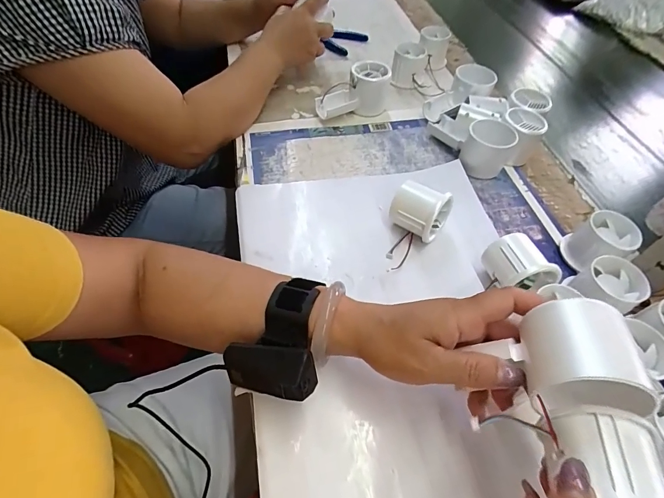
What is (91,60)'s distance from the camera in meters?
0.365

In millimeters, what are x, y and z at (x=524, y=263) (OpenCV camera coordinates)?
(177, 14, 338)

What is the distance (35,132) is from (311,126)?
34.4cm

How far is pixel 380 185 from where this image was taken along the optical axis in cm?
46.3

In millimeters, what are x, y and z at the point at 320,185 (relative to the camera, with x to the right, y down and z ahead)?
(-14, -80, 459)

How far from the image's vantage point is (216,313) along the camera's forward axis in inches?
11.75

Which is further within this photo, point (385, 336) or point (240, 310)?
point (240, 310)

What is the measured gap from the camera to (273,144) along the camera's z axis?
499 mm

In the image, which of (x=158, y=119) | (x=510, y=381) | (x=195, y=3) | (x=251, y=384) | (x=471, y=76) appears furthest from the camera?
(x=195, y=3)

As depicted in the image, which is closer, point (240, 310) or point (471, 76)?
point (240, 310)

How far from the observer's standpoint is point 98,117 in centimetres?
40.8

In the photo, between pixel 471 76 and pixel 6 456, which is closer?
pixel 6 456

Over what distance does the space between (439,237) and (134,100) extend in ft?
1.210

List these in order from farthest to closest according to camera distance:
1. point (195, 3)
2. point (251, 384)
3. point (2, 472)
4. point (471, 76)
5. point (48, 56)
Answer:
1. point (195, 3)
2. point (471, 76)
3. point (48, 56)
4. point (251, 384)
5. point (2, 472)

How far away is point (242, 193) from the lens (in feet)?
1.462

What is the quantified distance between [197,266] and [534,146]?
1.459ft

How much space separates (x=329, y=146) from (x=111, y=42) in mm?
268

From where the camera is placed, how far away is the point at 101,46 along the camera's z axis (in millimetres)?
369

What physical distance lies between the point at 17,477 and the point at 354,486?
0.673ft

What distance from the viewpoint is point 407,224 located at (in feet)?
1.351

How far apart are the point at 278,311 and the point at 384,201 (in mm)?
220

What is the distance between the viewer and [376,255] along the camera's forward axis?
0.400 meters

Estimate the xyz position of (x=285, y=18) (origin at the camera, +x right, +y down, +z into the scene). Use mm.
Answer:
(-67, -330, 526)
